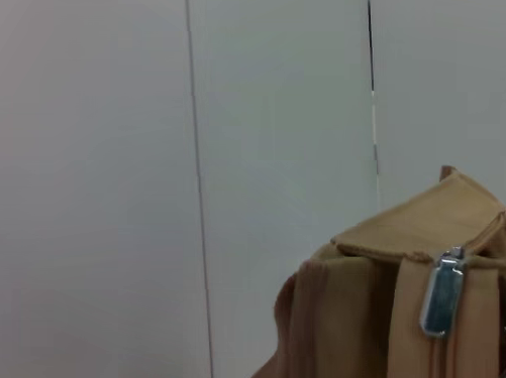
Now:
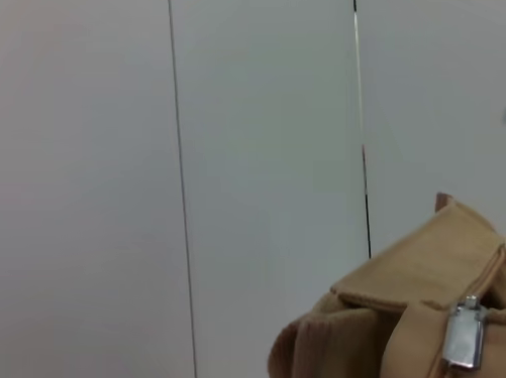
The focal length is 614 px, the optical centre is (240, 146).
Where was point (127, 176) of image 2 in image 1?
[147, 153]
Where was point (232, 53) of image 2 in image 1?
[247, 37]
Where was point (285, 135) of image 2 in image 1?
[298, 117]
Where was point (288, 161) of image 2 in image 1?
[301, 142]
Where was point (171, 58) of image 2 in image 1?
[188, 41]
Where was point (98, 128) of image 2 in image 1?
[120, 107]
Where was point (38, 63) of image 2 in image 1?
[64, 44]
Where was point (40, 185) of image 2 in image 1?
[67, 159]
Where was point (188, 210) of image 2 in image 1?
[204, 186]
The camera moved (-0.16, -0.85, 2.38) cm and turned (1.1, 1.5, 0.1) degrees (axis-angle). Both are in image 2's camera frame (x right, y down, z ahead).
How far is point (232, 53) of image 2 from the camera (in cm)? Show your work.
Same point in image 1: (247, 37)
Lens distortion: small
Corrected for the turn = (247, 37) rotated by (-1.1, -1.5, -0.1) degrees = (231, 49)
Parallax in y = 49 - 53 = -4 px, too small to triangulate
Estimated depth ~ 61.0 cm
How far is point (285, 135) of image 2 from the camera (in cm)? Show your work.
Same point in image 1: (298, 117)
Lens distortion: small
Corrected for the turn = (298, 117) rotated by (-1.1, -1.5, -0.1) degrees = (282, 129)
Parallax in y = 129 - 135 = -6 px, too small to triangulate
Estimated depth ~ 69.4 cm
